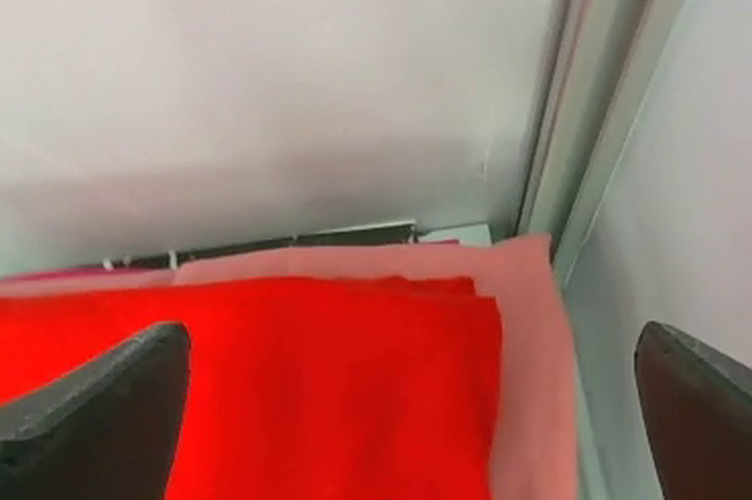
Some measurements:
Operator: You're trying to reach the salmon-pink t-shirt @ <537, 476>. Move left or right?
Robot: right
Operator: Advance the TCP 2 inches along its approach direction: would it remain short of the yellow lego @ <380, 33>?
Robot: can't see any yellow lego
